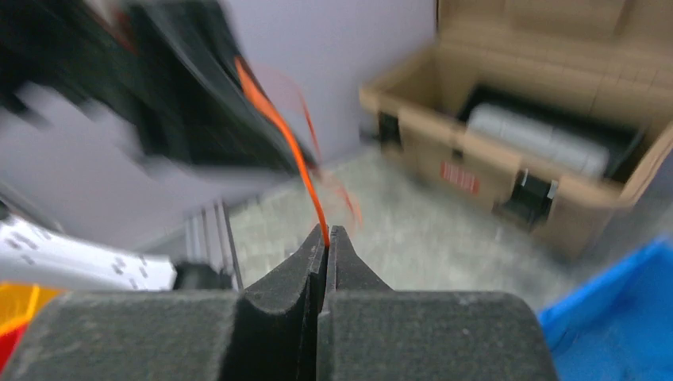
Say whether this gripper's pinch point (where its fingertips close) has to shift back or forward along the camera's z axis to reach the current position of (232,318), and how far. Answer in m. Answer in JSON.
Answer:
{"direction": "back", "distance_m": 0.116}

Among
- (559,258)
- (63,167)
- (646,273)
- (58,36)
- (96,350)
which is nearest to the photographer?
(96,350)

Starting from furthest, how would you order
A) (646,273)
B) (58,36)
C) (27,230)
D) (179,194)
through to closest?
(179,194) → (646,273) → (27,230) → (58,36)

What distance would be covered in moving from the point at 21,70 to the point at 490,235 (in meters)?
0.590

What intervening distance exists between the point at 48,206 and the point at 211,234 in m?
0.290

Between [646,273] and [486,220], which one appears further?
[486,220]

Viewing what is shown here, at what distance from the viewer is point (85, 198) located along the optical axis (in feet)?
2.121

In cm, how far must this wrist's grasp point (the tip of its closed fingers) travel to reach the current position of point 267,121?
8.0

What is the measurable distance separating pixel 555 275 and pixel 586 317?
0.073 m

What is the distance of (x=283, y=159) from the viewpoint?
0.201 meters

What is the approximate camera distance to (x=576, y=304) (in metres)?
0.378

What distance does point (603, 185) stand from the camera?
383 mm

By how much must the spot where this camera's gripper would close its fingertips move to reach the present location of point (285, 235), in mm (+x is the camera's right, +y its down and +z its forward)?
(-105, 71, 518)

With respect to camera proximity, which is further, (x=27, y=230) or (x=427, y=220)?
(x=427, y=220)

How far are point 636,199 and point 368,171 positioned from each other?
0.453 m

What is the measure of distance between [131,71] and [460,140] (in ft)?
1.386

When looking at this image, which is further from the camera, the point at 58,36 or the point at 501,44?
the point at 501,44

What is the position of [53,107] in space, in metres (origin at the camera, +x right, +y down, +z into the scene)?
(-0.451, -0.127, 0.531)

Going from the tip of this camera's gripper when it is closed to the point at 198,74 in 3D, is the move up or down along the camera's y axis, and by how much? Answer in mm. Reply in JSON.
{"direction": "up", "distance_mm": 77}

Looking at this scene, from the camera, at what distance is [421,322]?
3.1 cm

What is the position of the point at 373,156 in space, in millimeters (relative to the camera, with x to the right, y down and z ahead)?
(68, -71, 761)

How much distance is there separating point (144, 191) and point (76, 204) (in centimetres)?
11.7

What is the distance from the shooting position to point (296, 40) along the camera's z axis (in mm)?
617

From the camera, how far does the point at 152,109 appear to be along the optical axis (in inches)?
7.54

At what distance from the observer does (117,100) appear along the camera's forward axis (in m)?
0.184

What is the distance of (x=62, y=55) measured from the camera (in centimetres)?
20.1

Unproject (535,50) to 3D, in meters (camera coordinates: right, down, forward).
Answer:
(0.330, -0.237, 0.585)
